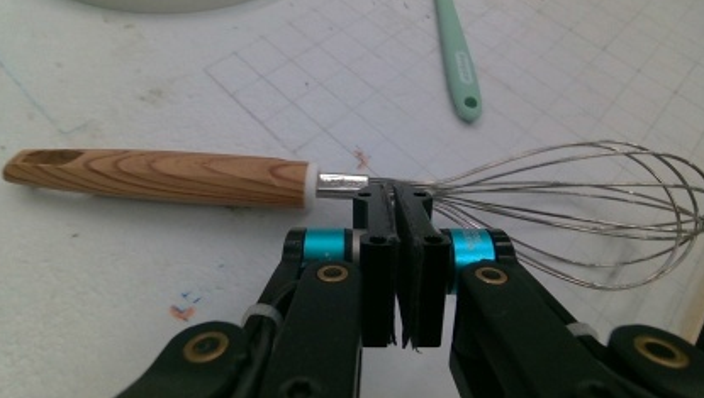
Depth of point column 277, row 193 from the viewer? Answer in cm. Use a full sentence. -> Relative to the camera, point column 277, row 193 sits at a depth of 13.9 cm.
Is point column 509, row 43 more than 10 cm from where the picture was taken? Return a boolean. -> True
am i right that point column 180, row 127 is further from camera than point column 187, row 261
Return a boolean. -> True
Check whether point column 640, row 41 lies at a greater depth than point column 150, row 60. Return a boolean. -> True
